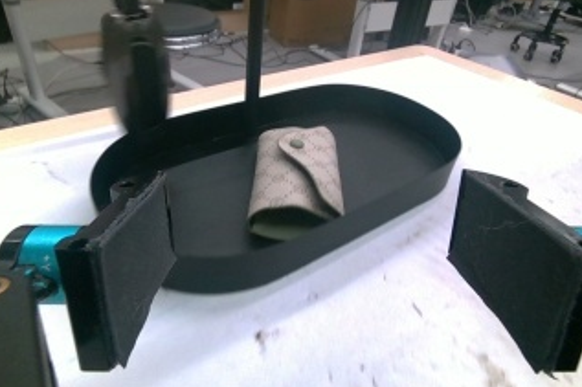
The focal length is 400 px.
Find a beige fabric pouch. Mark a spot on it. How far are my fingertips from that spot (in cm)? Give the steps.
Where the fingertips would meet: pixel (311, 217), depth ≈ 11.4 cm
Beige fabric pouch: pixel (298, 186), depth ≈ 25.4 cm
Forward = object depth − fingertip depth = 25.4 − 11.4 = 14.0 cm
Right of the fingertips ≈ 0.4 cm
Down from the fingertips ≈ -1.1 cm
Total distance = √(forward² + right² + down²) = √(14.0² + 0.4² + (-1.1)²) = 14.0 cm
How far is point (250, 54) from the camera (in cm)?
30.4
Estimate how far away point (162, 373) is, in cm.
18.1
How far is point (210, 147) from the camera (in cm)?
33.1
